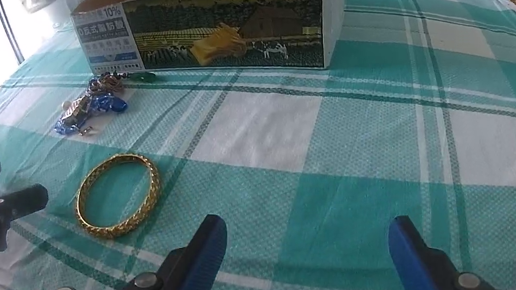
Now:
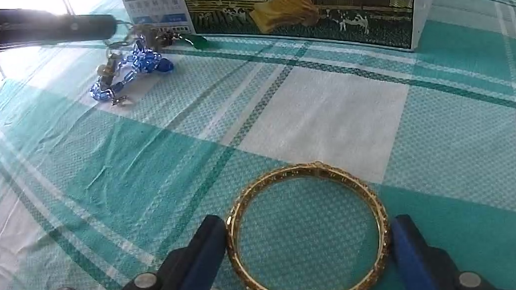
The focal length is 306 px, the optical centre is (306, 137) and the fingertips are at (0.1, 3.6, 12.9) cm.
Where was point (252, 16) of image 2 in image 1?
[192, 51]
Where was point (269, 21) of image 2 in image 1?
[206, 55]
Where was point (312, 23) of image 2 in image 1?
[241, 54]
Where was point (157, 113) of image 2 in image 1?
[121, 138]
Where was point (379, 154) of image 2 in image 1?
[298, 151]
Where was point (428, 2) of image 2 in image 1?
[336, 27]
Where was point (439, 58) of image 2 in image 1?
[348, 72]
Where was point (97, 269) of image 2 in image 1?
[86, 266]
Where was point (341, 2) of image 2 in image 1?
[263, 34]
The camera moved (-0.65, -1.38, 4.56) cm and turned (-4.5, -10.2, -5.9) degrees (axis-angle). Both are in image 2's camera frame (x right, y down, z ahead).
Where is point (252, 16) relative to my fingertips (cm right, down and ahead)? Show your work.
Match in image 1: (192, 51)
Lens distortion: too large to triangulate
Estimated depth: about 22.3 cm
Right of the camera: about -4.2 cm
Down from the camera: about -9.5 cm
Offset = (right, down, depth) - fingertips = (-4.2, -9.5, 22.3) - (0.1, 3.6, 12.9) = (-4.3, -13.1, 9.4) cm
Would the fingertips close on that exact spot? no
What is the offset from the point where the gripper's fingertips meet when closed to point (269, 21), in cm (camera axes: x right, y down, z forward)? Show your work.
Match in image 1: (206, 55)
Lens distortion: small
With the camera's turn undone = (206, 55) rotated by (4.5, 10.2, 5.9) degrees = (272, 25)
Shift in y = 25 - 21 = 4 px, too small to triangulate
Estimated depth: about 22.3 cm
Right of the camera: about -2.9 cm
Down from the camera: about -9.0 cm
Offset = (right, down, depth) - fingertips = (-2.9, -9.0, 22.3) - (0.1, 3.6, 12.9) = (-3.0, -12.6, 9.4) cm
Would the fingertips close on that exact spot? no
